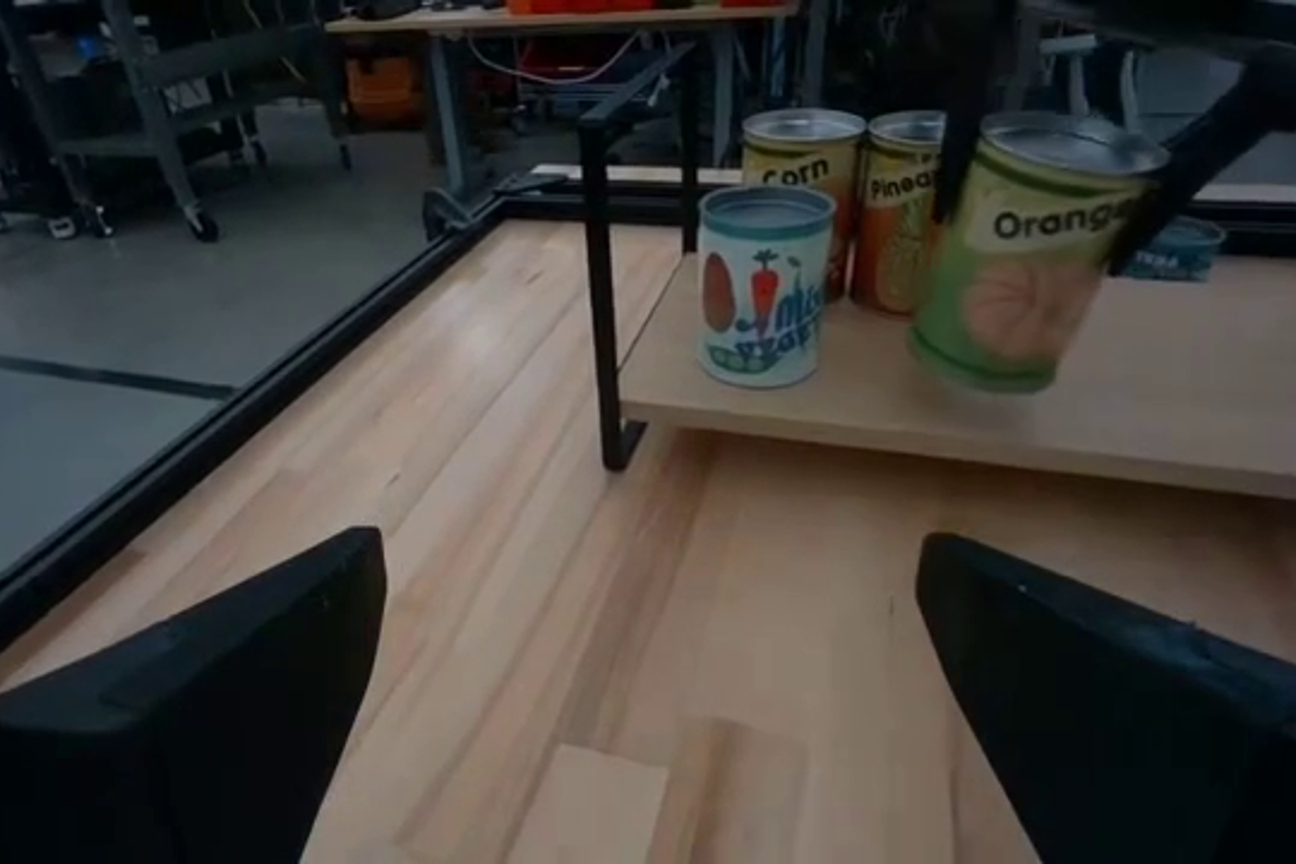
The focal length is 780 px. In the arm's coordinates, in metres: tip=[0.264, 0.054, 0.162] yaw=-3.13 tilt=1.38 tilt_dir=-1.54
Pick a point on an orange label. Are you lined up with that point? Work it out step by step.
Orange label: pixel (1016, 258)
Going straight down, the gripper lands: below the picture
Error right in the picture: about 0.145 m
Error up in the picture: about 0.205 m
Picture right, in the arm's axes = (cos(yaw), sin(yaw)) = (cos(-3.13), sin(-3.13)) = (-1.000, -0.012)
Picture up, in the arm's axes = (-sin(yaw), cos(yaw)) = (0.012, -1.000)
Move = error right * picture right + error up * picture up = 0.145 * (-1.000, -0.012) + 0.205 * (0.012, -1.000) = (-0.143, -0.207) m
New position = tip + move = (0.264, 0.054) + (-0.143, -0.207) = (0.121, -0.153) m
Length of the move = sqrt((-0.143)^2 + (-0.207)^2) = 0.252 m
Lined up (within 0.02 m)? 0.252 >= 0.02, so no
